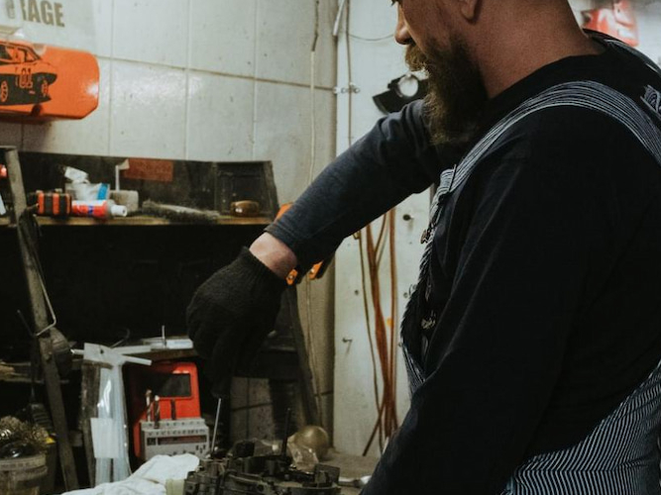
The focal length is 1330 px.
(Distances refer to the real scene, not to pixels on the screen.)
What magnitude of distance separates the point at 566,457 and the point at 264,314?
0.72 m

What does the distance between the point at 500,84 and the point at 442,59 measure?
0.24ft

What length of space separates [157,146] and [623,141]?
8.37 feet

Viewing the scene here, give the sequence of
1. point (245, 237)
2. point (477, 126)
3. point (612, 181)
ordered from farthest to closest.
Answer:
point (245, 237) → point (477, 126) → point (612, 181)

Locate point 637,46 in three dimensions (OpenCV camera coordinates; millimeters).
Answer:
(1073, -709, 4562)

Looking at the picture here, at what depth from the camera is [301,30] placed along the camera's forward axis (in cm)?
417

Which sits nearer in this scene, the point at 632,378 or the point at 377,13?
the point at 632,378

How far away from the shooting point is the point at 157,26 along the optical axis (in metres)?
3.71

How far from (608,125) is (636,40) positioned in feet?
11.1

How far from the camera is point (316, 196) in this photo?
6.67 ft

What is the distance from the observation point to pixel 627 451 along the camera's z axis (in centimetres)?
142

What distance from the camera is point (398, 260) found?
424 centimetres

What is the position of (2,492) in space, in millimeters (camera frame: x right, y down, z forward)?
(-719, 543, 3059)

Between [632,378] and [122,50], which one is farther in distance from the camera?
[122,50]

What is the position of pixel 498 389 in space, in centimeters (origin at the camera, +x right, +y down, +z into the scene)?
(16, 13, 123)

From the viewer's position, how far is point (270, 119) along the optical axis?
4092 millimetres

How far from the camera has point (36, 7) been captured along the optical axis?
10.9 ft

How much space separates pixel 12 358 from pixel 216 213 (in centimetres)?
63

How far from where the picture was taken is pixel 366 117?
4237mm

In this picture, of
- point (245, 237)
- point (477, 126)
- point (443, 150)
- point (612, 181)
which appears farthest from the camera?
point (245, 237)

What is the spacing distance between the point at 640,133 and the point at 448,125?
0.30m

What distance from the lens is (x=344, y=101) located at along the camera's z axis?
427 cm

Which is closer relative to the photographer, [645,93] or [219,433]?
[645,93]
